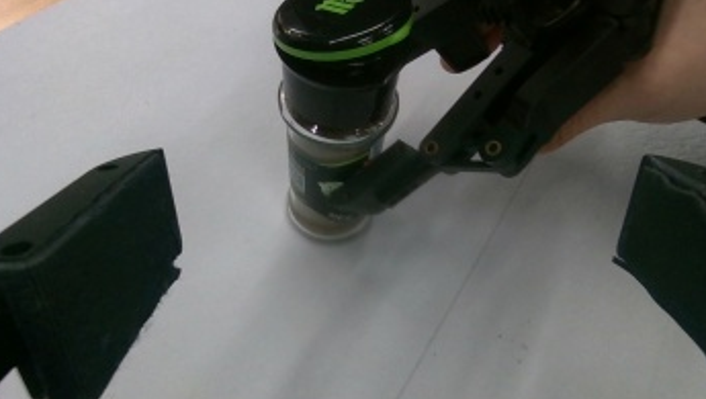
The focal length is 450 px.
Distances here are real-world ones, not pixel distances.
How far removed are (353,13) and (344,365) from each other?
0.13 metres

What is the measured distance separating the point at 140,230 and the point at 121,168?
0.01m

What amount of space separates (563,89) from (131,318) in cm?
13.0

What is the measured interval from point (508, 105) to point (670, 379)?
149 mm

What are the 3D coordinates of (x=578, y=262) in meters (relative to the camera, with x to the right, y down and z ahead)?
(0.113, 0.032, 0.216)

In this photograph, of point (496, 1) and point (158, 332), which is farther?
point (158, 332)

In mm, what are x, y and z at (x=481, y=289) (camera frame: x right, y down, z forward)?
(61, 42, 205)

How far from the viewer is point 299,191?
0.606ft

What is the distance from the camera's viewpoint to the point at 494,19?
0.16 metres

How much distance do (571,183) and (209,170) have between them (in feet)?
0.64

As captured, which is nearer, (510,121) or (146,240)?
(146,240)

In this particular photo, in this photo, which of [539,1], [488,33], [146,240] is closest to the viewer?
[146,240]

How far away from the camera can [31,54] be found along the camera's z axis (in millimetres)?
259

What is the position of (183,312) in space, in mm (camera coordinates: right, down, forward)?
(-71, 48, 189)

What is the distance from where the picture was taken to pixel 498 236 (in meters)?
0.22

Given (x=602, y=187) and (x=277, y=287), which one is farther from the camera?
(x=602, y=187)

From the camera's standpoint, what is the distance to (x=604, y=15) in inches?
4.96

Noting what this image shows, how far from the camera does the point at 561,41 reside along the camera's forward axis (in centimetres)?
13.4

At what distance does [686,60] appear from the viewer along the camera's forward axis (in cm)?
14.9

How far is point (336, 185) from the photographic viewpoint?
0.17 metres

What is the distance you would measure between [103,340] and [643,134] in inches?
11.92

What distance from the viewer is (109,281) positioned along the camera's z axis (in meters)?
0.07

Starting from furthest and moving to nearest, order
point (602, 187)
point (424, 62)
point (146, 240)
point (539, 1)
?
point (424, 62)
point (602, 187)
point (539, 1)
point (146, 240)
